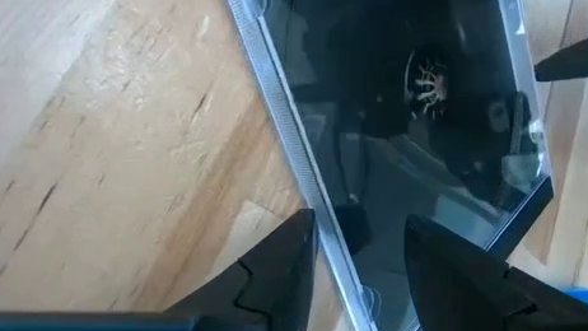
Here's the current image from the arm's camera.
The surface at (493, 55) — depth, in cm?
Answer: 15.1 centimeters
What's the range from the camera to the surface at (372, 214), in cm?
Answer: 11.8 centimeters
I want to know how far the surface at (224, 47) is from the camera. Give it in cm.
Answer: 9.5 centimeters
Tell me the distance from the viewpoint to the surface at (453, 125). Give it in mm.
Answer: 137 millimeters
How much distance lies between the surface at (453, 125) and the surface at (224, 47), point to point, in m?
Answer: 0.083 meters
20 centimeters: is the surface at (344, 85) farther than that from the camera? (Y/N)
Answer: N
